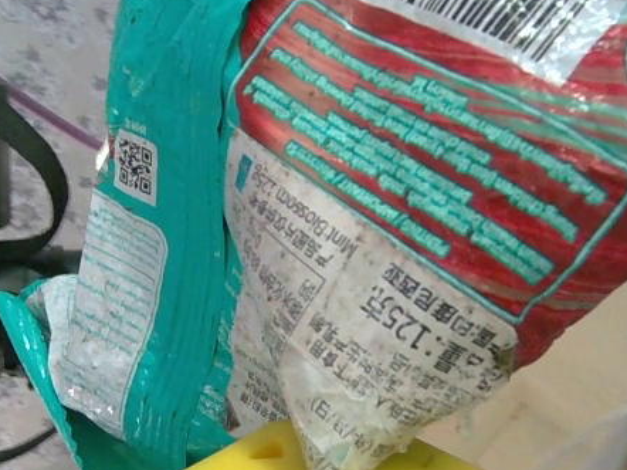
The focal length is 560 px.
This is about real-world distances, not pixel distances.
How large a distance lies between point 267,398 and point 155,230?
3.8 cm

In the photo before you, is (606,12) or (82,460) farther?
(82,460)

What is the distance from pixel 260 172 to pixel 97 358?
68 millimetres

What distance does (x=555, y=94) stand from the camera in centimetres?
6.0

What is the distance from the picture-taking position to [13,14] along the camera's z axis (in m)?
0.409

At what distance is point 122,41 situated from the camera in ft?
0.311

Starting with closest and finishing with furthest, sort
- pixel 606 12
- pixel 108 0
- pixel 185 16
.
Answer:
pixel 606 12 < pixel 185 16 < pixel 108 0

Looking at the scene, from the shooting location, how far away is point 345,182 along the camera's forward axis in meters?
0.068

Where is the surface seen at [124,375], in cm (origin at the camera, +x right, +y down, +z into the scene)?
(-3.9, 2.9, 11.3)

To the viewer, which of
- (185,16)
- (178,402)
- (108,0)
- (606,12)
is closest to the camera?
(606,12)

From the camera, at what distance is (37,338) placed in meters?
0.132

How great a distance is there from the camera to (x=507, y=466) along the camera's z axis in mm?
471

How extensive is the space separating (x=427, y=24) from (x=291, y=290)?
0.036m

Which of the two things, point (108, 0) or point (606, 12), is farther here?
point (108, 0)

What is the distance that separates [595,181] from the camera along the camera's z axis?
58 millimetres

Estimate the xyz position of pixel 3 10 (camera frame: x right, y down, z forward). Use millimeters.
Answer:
(-227, -164, 404)

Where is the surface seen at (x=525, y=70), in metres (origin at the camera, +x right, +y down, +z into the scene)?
(0.023, -0.018, 0.061)

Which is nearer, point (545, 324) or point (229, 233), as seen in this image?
point (545, 324)

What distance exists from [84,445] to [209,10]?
0.096m

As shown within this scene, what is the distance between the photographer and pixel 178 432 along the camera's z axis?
106 mm

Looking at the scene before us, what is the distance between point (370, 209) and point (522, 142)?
0.018 m

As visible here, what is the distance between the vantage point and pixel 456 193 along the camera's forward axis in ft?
0.205
